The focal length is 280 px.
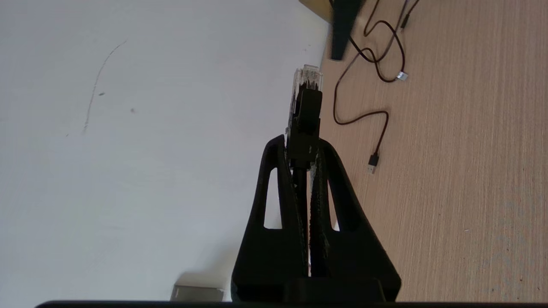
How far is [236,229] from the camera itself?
0.520 meters

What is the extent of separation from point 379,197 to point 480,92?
18.7 cm

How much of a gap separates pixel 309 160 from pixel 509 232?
0.957ft

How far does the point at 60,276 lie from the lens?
0.381m

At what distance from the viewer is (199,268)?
1.575 ft

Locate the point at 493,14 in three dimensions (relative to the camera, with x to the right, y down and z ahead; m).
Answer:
(0.283, -0.183, 0.357)

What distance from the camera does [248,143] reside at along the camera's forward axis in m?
0.545

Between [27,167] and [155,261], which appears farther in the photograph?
[155,261]

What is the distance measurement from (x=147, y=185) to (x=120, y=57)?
0.686 ft

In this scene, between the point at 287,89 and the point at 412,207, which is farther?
the point at 287,89

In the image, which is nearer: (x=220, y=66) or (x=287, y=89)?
(x=220, y=66)

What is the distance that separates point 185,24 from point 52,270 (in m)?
0.437

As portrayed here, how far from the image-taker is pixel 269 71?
0.582 meters

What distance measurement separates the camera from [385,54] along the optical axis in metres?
0.481

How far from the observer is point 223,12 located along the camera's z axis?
53.9 cm

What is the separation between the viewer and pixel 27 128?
37.5 centimetres

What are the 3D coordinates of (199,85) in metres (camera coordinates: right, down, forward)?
(-0.136, -0.128, 0.502)

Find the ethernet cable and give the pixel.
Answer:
(306, 99)
